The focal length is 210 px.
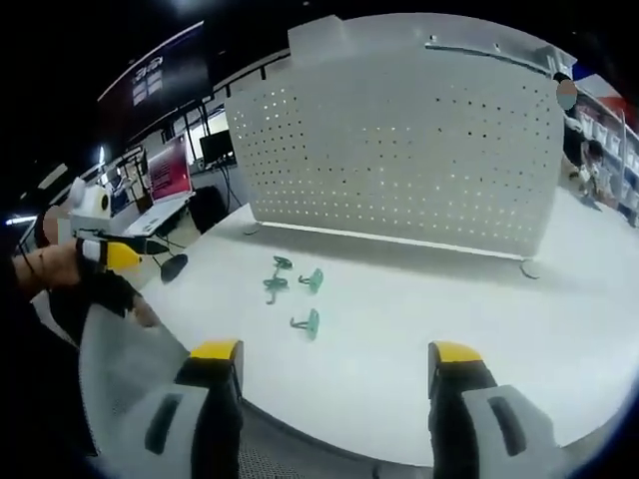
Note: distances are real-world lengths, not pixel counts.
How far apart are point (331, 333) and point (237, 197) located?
2.421 meters

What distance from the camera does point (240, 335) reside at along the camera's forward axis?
280 mm

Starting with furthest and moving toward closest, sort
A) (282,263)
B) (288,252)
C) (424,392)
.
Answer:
(288,252) → (282,263) → (424,392)

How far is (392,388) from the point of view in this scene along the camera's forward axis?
0.633 ft

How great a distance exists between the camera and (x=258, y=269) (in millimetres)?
411

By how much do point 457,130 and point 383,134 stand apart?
12.6cm

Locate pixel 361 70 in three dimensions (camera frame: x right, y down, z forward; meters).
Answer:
(0.048, -0.286, 0.256)

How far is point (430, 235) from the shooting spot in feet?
1.257

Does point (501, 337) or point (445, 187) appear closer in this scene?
point (501, 337)

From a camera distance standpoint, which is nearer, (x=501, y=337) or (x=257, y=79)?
(x=501, y=337)

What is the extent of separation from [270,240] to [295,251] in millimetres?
95

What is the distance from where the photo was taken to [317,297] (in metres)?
0.331

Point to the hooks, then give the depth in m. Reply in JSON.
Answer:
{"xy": [317, 281], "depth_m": 0.346}

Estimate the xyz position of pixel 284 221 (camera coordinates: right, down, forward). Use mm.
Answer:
(-124, -61, 532)

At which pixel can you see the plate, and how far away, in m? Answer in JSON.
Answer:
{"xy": [399, 140], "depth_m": 0.308}

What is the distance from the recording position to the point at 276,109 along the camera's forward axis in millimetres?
356

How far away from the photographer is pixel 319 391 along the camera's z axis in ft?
0.665

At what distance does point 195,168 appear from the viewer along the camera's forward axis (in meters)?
2.661

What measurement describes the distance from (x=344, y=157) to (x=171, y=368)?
483 mm
